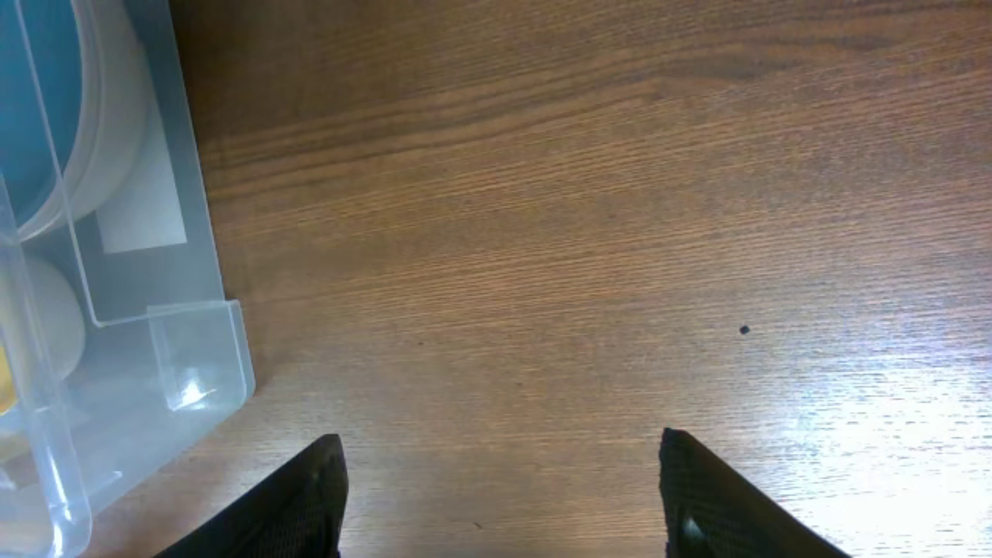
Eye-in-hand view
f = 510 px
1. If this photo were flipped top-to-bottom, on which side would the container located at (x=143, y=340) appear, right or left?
left
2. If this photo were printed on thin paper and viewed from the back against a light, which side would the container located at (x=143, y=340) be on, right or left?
right
